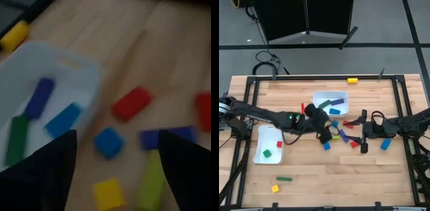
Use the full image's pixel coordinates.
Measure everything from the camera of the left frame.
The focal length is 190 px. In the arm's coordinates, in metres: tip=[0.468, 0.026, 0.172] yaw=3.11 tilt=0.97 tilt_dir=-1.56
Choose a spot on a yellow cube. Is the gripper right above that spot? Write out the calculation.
Yellow cube: at (108, 191)
Spot straight below the gripper: (118, 190)
Offset right in the picture ≈ -0.013 m
Offset up in the picture ≈ -0.001 m
Picture right, in the arm's axes = (cos(yaw), sin(yaw)) = (cos(3.11), sin(3.11)) = (-1.000, 0.032)
Picture up, in the arm's axes = (-sin(yaw), cos(yaw)) = (-0.032, -1.000)
Move = offset right × picture right + offset up × picture up = -0.013 × (-1.000, 0.032) + (-0.001) × (-0.032, -1.000) = (0.013, 0.001) m
New position = tip + move = (0.468, 0.026) + (0.013, 0.001) = (0.481, 0.027) m
Length of the move = √(0.013² + 0.001²) = 0.013 m
Lined up (within 0.02 m)? 0.013 < 0.02, so yes
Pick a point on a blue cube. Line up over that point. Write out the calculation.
Blue cube: at (108, 142)
Spot straight below the gripper: (118, 190)
Offset right in the picture ≈ -0.011 m
Offset up in the picture ≈ 0.059 m
Picture right, in the arm's axes = (cos(yaw), sin(yaw)) = (cos(3.11), sin(3.11)) = (-1.000, 0.032)
Picture up, in the arm's axes = (-sin(yaw), cos(yaw)) = (-0.032, -1.000)
Move = offset right × picture right + offset up × picture up = -0.011 × (-1.000, 0.032) + 0.059 × (-0.032, -1.000) = (0.009, -0.059) m
New position = tip + move = (0.468, 0.026) + (0.009, -0.059) = (0.477, -0.033) m
Length of the move = √(0.009² + (-0.059)²) = 0.060 m
Lined up before the move (within 0.02 m)? 0.060 ≥ 0.02, so no
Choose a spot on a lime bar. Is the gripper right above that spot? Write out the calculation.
Lime bar: at (150, 178)
Spot straight below the gripper: (118, 190)
Offset right in the picture ≈ 0.041 m
Offset up in the picture ≈ 0.016 m
Picture right, in the arm's axes = (cos(yaw), sin(yaw)) = (cos(3.11), sin(3.11)) = (-1.000, 0.032)
Picture up, in the arm's axes = (-sin(yaw), cos(yaw)) = (-0.032, -1.000)
Move = offset right × picture right + offset up × picture up = 0.041 × (-1.000, 0.032) + 0.016 × (-0.032, -1.000) = (-0.042, -0.015) m
New position = tip + move = (0.468, 0.026) + (-0.042, -0.015) = (0.426, 0.011) m
Length of the move = √((-0.042)² + (-0.015)²) = 0.045 m
Lined up (within 0.02 m)? 0.045 ≥ 0.02, so no
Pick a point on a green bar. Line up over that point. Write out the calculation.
Green bar: at (17, 139)
Spot straight below the gripper: (118, 190)
Offset right in the picture ≈ -0.142 m
Offset up in the picture ≈ 0.073 m
Picture right, in the arm's axes = (cos(yaw), sin(yaw)) = (cos(3.11), sin(3.11)) = (-1.000, 0.032)
Picture up, in the arm's axes = (-sin(yaw), cos(yaw)) = (-0.032, -1.000)
Move = offset right × picture right + offset up × picture up = -0.142 × (-1.000, 0.032) + 0.073 × (-0.032, -1.000) = (0.140, -0.078) m
New position = tip + move = (0.468, 0.026) + (0.140, -0.078) = (0.608, -0.052) m
Length of the move = √(0.140² + (-0.078)²) = 0.160 m
Lined up before the move (within 0.02 m)? 0.160 ≥ 0.02, so no
